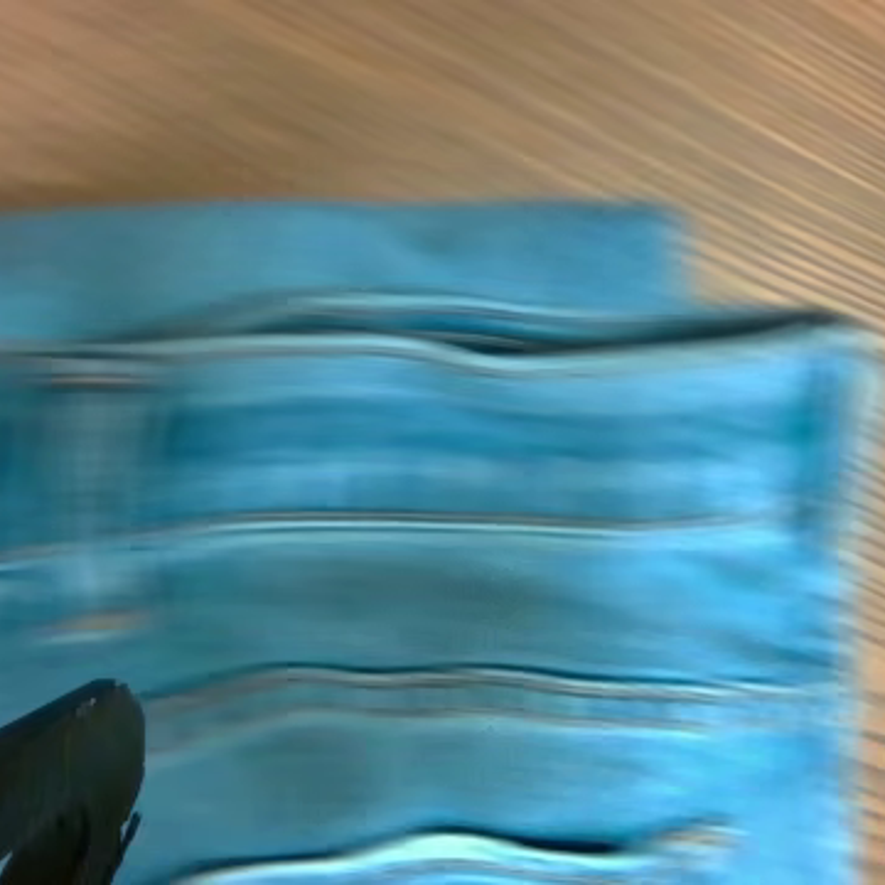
The forward distance from the fingertips along the approach axis to the jeans at <389, 490> is 11.2 centimetres.
Relative to my fingers, the jeans at <389, 490> are on my left.
